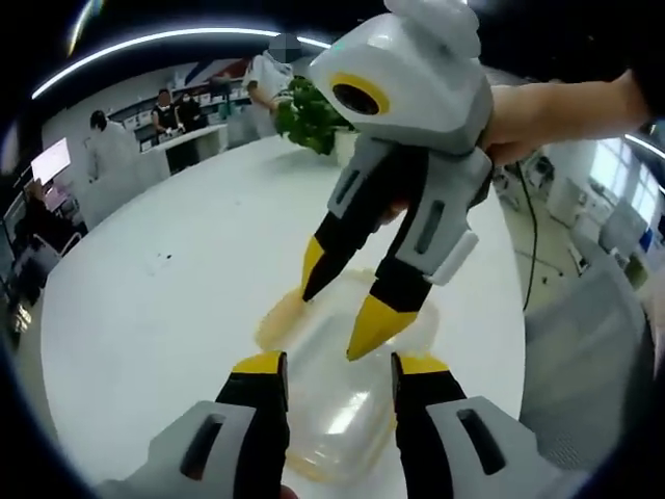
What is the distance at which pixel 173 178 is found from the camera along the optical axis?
2.301 feet

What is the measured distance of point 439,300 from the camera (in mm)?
267

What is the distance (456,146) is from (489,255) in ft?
1.155

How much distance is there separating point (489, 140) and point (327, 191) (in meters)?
0.447

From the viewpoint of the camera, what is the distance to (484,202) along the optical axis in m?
0.515

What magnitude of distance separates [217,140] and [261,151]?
205.2 centimetres

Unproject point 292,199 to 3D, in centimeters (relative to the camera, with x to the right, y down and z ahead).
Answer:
(-10.6, -11.3, 48.4)

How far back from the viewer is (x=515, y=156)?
3.91 inches

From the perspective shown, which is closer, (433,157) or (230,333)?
(433,157)

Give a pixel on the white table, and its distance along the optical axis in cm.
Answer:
(156, 312), 23.0 cm

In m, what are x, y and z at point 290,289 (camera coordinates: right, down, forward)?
(-0.064, 0.053, 0.283)

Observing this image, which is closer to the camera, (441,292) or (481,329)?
(481,329)

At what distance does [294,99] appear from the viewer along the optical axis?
0.521 metres

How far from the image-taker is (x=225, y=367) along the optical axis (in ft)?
0.626

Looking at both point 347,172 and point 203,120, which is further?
point 203,120

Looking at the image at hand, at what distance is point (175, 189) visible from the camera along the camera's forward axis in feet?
1.936

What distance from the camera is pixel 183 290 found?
26.8 centimetres

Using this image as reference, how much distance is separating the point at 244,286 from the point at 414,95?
292 millimetres
